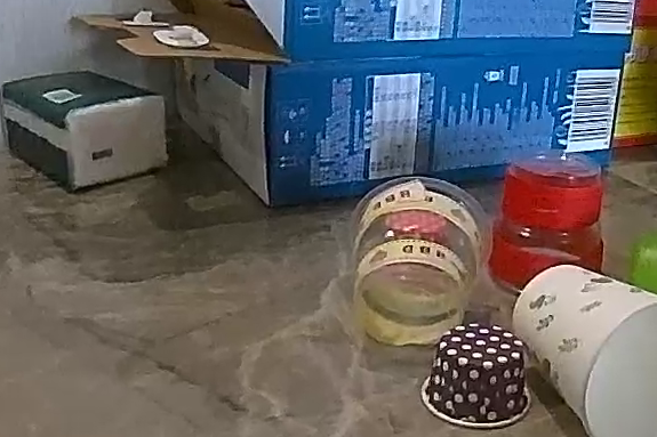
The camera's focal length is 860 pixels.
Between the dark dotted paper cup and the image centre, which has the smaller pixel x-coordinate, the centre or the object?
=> the centre
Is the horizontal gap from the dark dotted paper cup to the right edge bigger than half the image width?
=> no
